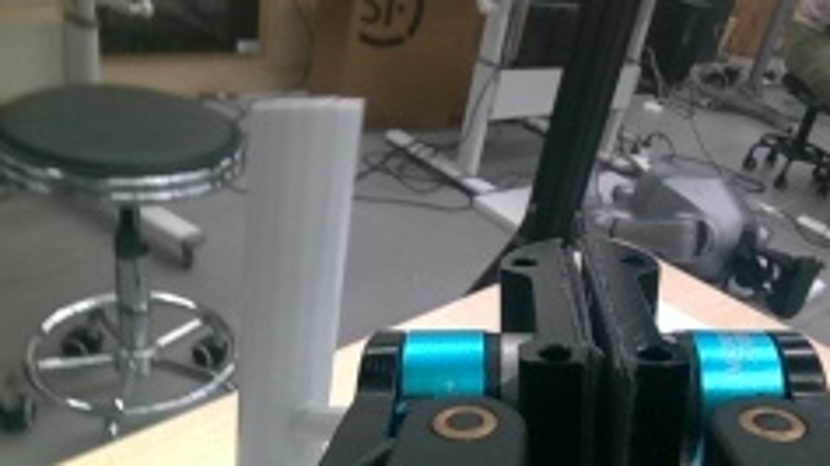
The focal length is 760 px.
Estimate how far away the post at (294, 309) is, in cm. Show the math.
Real size ≈ 1.8 cm
Edges: (242, 307), (337, 311)
Size in the image = √((337 − 242)² + (311 − 307)²) = 95 px
Depth = focal length × real size ÷ size in the image = 760 × 1.8 ÷ 95 = 14.4 cm
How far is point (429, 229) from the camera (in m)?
2.18
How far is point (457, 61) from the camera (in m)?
2.75
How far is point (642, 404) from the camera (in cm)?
8.0
